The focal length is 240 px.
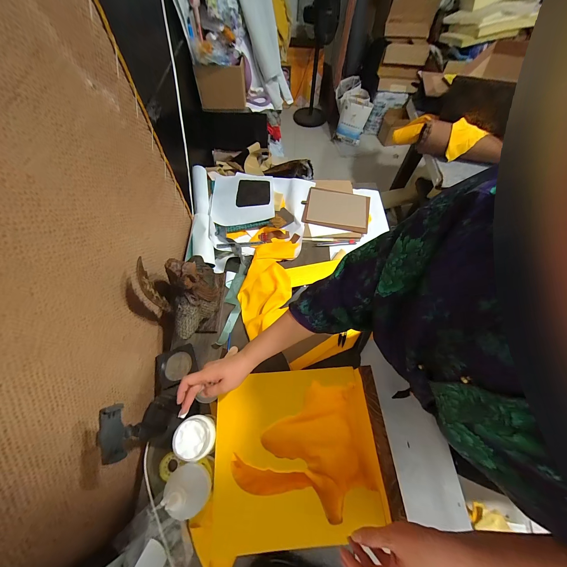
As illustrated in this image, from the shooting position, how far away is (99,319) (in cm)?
44.2

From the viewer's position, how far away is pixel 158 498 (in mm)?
502

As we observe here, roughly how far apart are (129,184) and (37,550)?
2.046ft

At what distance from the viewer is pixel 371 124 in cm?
209.6

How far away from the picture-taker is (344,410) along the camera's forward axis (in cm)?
57.3

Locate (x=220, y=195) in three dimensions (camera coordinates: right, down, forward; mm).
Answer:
(-232, -322, 879)

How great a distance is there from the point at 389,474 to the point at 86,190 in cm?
71.5

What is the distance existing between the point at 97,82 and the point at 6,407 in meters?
0.51

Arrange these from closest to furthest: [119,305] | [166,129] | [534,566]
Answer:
[534,566] → [119,305] → [166,129]

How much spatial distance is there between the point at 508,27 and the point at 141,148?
7.597ft

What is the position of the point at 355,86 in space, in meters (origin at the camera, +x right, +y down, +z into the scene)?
(0.603, -1.661, 2.007)

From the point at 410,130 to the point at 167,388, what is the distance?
1.39 metres

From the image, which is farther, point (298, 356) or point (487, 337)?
point (298, 356)

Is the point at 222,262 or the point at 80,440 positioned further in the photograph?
the point at 222,262

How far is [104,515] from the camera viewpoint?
0.46 meters

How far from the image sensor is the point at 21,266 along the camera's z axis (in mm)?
310

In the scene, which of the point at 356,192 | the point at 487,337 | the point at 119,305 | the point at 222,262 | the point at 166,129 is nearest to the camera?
the point at 487,337

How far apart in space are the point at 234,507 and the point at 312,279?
21.62 inches

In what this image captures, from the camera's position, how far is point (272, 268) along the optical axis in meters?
0.74

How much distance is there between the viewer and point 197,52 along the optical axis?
926 mm

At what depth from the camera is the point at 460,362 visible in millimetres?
281

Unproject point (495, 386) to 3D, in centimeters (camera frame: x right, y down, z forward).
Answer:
(22.1, 10.8, 24.9)

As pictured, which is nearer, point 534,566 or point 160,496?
point 534,566
